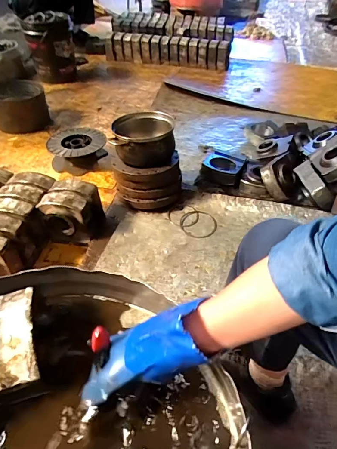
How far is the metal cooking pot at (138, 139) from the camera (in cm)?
121.2
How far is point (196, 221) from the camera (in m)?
1.25
